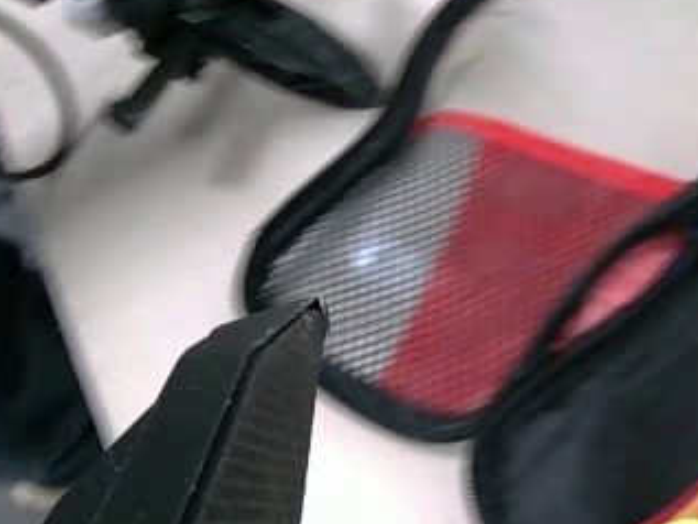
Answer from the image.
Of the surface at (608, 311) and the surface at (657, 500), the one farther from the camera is the surface at (608, 311).
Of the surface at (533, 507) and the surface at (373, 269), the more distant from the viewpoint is the surface at (373, 269).
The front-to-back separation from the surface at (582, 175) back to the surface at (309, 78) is 6.8 cm.
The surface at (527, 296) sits 27.8 cm from the camera.
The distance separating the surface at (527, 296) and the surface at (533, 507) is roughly 7.3 cm.
